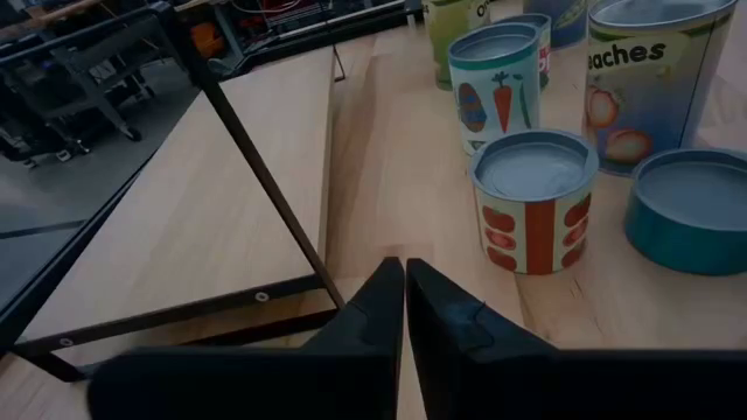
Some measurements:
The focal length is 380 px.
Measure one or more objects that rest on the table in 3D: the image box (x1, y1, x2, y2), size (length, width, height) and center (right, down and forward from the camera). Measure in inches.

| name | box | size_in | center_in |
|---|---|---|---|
| tomato can | [470, 131, 599, 275] | [2.5, 2.4, 2.3] | [3.7, -0.2, 8.7] |

